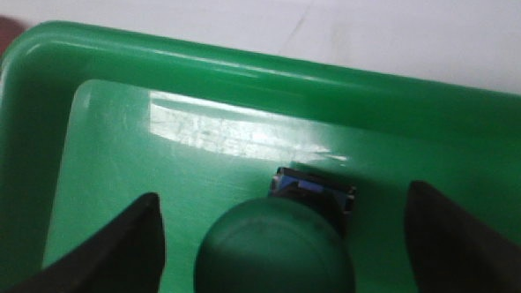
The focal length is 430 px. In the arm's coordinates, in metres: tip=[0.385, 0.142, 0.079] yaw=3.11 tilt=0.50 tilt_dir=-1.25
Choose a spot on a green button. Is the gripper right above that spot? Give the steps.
Green button: pixel (273, 264)
Where the gripper would land: (290, 221)
Offset right in the picture ≈ -0.001 m
Offset up in the picture ≈ -0.007 m
Picture right, in the arm's axes = (cos(yaw), sin(yaw)) = (cos(3.11), sin(3.11)) = (-1.000, 0.032)
Picture up, in the arm's axes = (-sin(yaw), cos(yaw)) = (-0.032, -1.000)
Move = offset right × picture right + offset up × picture up = -0.001 × (-1.000, 0.032) + (-0.007) × (-0.032, -1.000) = (0.001, 0.007) m
Goal = tip + move = (0.385, 0.142) + (0.001, 0.007) = (0.386, 0.149) m
Distance to move = √(0.001² + 0.007²) = 0.007 m
Lined up (within 0.02 m)? 0.007 < 0.02, so yes
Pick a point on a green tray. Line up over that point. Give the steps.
Green tray: pixel (192, 123)
Where the gripper would land: (290, 221)
Offset right in the picture ≈ -0.054 m
Offset up in the picture ≈ 0.031 m
Picture right, in the arm's axes = (cos(yaw), sin(yaw)) = (cos(3.11), sin(3.11)) = (-1.000, 0.032)
Picture up, in the arm's axes = (-sin(yaw), cos(yaw)) = (-0.032, -1.000)
Move = offset right × picture right + offset up × picture up = -0.054 × (-1.000, 0.032) + 0.031 × (-0.032, -1.000) = (0.053, -0.033) m
Goal = tip + move = (0.385, 0.142) + (0.053, -0.033) = (0.438, 0.109) m
Distance to move = √(0.053² + (-0.033)²) = 0.062 m
Lined up before the move (within 0.02 m)? 0.062 ≥ 0.02, so no
